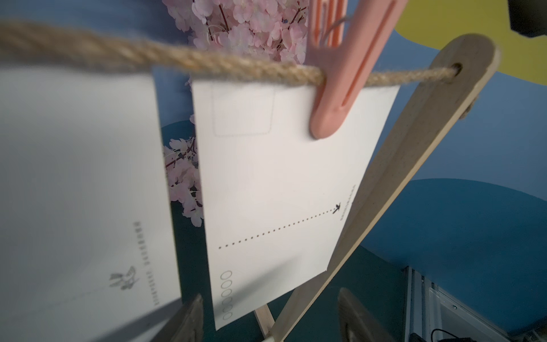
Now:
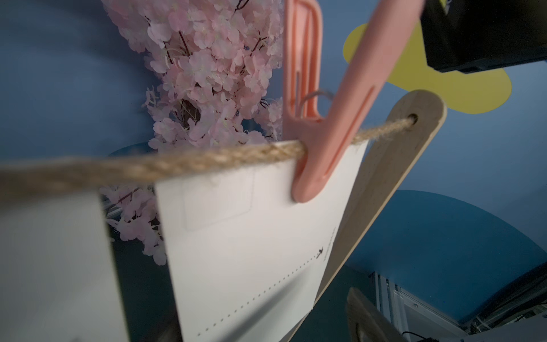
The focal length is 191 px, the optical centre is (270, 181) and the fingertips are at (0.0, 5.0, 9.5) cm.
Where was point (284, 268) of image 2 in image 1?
[301, 210]
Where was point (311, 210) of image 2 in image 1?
[329, 152]
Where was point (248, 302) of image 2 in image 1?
[264, 234]
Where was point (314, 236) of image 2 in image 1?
[332, 187]
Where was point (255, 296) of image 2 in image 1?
[270, 230]
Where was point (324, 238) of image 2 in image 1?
[342, 193]
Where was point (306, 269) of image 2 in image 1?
[321, 222]
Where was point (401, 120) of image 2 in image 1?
[440, 69]
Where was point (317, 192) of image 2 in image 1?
[335, 129]
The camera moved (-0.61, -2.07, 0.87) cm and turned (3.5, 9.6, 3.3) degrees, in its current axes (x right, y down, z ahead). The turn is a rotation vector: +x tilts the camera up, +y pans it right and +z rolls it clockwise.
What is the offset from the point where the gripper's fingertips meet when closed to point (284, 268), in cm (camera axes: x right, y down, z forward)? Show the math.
Match in image 1: (301, 210)
Lens distortion: small, but non-square pixels can throw off triangulation
Depth by eye ~ 9.7 cm
Right of the camera ~ 0.7 cm
Down from the camera ~ 4.1 cm
Offset = (right, down, depth) - fingertips = (0.7, 4.1, 9.7) - (0.0, 5.0, 9.5) = (0.7, -0.9, 0.2) cm
Between the fingers? maybe
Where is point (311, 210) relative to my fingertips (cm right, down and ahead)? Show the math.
Match in image 1: (329, 152)
Lens distortion: small, but non-square pixels can throw off triangulation
Depth by eye ~ 9.1 cm
Right of the camera = (x - centre x) * depth / focal length = (311 - 270) * 9.1 / 191 = 2.0 cm
Down from the camera = (y - centre y) * depth / focal length = (210 - 181) * 9.1 / 191 = 1.4 cm
Offset = (right, down, depth) - fingertips = (2.0, 1.4, 9.1) - (0.0, 5.0, 9.5) = (2.0, -3.6, -0.4) cm
Between the fingers? no
